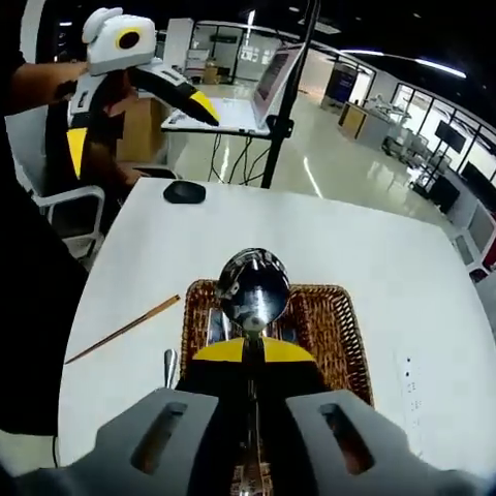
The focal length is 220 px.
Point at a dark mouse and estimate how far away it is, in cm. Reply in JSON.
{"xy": [184, 192], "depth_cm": 47.4}
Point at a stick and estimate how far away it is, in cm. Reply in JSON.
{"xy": [124, 331], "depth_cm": 26.7}
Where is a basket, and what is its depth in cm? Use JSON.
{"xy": [346, 331], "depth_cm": 30.8}
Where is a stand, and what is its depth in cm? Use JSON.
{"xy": [281, 128], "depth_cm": 61.9}
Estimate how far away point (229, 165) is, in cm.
222.6
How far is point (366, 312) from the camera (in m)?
0.378
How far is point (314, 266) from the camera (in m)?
0.431
